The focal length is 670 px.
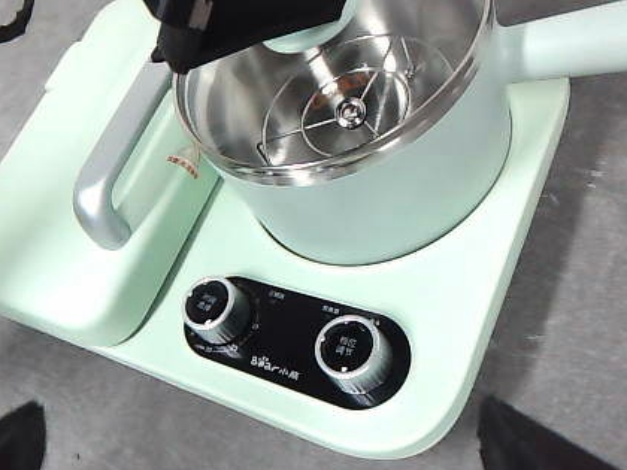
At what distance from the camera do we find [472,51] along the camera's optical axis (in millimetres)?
287

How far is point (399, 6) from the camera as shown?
353mm

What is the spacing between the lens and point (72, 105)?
0.47 m

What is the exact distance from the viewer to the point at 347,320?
323 mm

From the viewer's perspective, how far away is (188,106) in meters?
0.34

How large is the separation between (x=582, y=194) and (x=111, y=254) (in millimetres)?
271

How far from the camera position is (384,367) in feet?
1.04

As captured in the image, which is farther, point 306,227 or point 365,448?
point 306,227

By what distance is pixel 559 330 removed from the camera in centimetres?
36.2

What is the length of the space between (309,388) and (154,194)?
0.491ft

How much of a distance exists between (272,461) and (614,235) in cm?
22.5

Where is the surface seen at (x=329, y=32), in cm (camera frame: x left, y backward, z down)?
(-0.7, -30.7, -9.1)

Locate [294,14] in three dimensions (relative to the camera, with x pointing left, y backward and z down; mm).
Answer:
(8, -296, -96)

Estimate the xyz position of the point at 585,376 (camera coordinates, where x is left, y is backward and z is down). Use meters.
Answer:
(-0.135, -0.346, 0.071)

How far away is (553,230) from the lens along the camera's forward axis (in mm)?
392

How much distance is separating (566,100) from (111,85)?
0.945 ft

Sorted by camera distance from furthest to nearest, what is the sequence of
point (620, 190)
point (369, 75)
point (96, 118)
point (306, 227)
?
point (96, 118) > point (620, 190) > point (369, 75) > point (306, 227)

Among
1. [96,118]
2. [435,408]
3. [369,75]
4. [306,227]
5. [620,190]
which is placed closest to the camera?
[435,408]

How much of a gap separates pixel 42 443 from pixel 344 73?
27.8 centimetres

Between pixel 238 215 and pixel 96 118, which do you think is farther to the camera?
pixel 96 118

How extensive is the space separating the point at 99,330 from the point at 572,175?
287 mm

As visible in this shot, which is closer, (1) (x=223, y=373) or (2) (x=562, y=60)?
(2) (x=562, y=60)

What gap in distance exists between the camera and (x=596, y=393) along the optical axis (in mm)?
340
